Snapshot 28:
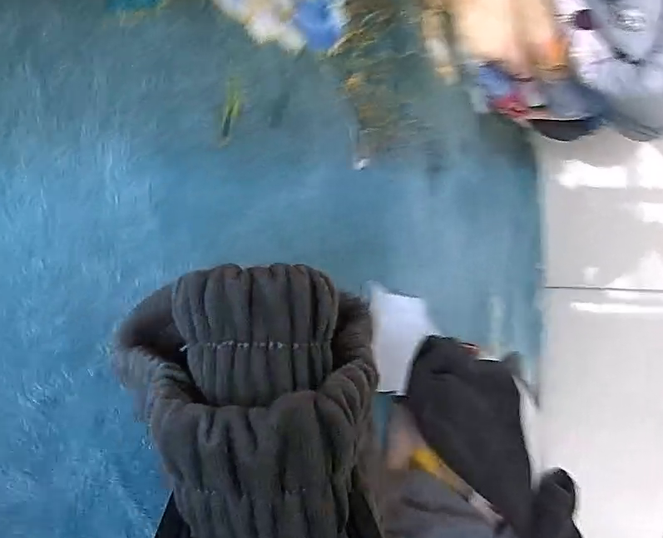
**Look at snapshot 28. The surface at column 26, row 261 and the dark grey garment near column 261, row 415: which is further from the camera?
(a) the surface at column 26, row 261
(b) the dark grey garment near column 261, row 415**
a

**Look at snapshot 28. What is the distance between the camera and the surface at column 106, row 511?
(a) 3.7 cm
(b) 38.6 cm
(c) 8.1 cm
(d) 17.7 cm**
d

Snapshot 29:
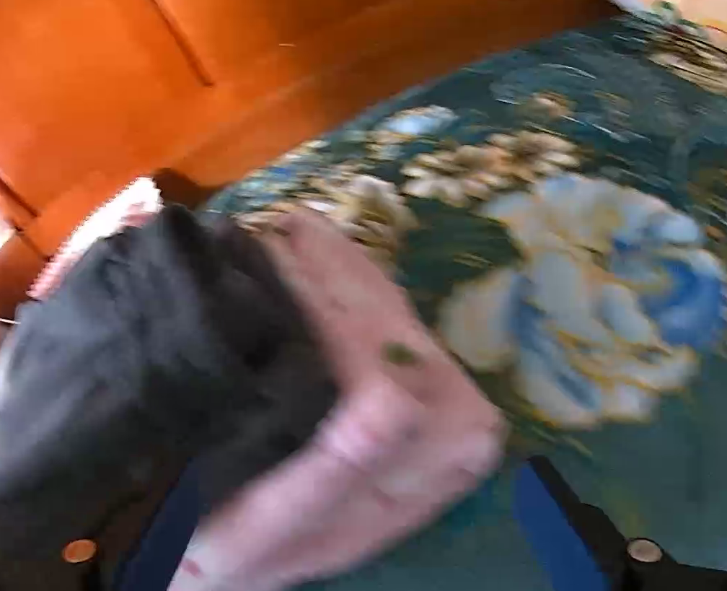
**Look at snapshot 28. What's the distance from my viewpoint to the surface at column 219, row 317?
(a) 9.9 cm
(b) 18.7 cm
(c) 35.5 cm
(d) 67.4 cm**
a

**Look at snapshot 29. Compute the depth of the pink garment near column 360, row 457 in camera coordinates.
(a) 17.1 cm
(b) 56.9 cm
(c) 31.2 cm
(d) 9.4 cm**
a

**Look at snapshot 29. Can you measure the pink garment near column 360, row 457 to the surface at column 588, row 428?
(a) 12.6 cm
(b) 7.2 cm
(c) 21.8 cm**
a

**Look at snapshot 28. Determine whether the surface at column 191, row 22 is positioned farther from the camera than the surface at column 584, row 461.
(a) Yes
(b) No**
b

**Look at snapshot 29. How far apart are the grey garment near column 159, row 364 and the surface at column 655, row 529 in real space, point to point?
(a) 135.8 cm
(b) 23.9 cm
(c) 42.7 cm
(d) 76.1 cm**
b

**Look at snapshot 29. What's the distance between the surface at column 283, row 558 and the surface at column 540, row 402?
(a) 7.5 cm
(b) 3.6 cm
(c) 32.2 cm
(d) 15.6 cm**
d

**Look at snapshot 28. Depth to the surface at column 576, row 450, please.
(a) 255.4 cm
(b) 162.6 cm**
b

